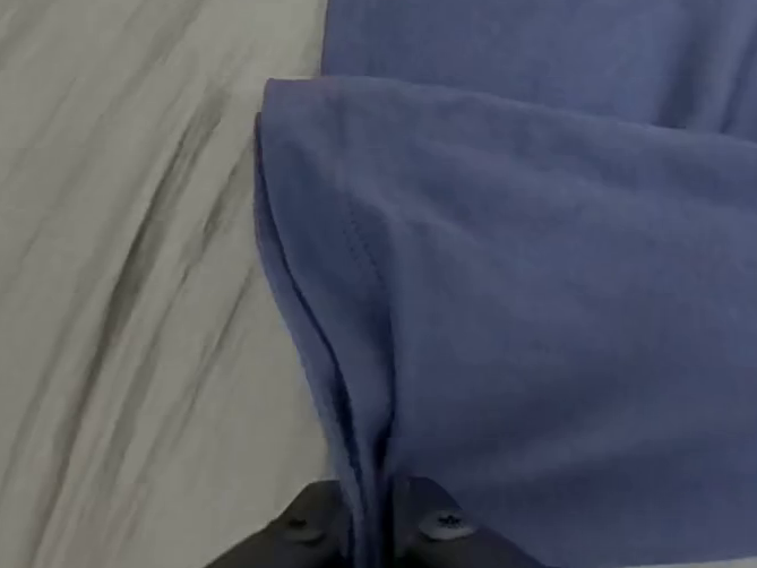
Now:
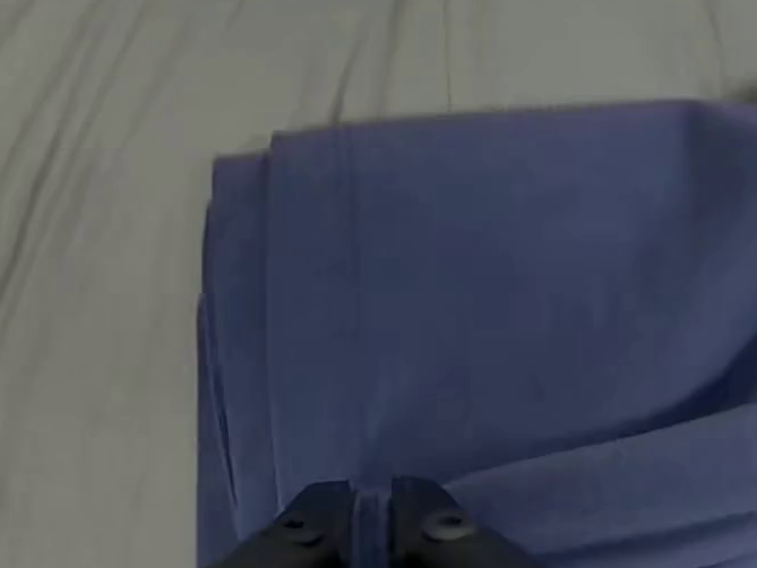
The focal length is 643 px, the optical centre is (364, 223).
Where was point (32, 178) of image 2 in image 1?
[54, 391]
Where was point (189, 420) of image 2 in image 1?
out of view
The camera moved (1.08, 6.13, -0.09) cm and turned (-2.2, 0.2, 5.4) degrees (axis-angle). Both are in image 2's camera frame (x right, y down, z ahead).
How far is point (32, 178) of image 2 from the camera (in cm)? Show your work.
Same point in image 1: (54, 391)
Lens distortion: too large to triangulate
Depth by eye ≈ 16.4 cm
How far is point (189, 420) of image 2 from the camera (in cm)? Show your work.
Same point in image 1: out of view, so can't triangulate
Depth by eye ≈ 14.0 cm
